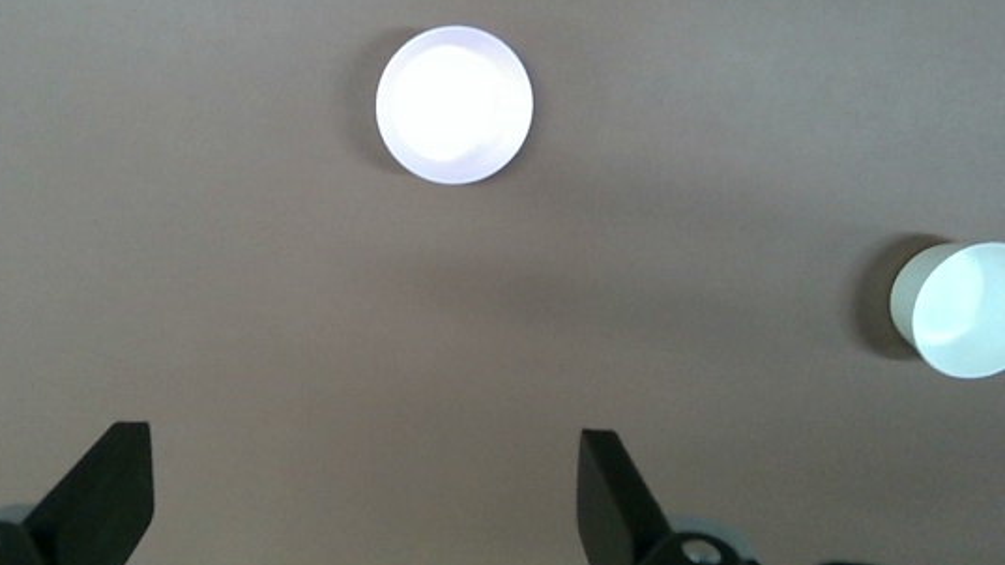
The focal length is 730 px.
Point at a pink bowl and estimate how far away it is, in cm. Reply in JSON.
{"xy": [451, 105], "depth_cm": 59.6}
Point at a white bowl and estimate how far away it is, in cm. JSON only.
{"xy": [955, 313], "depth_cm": 60.4}
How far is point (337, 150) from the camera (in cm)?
60.4
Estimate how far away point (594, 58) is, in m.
0.60
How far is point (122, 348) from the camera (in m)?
0.62
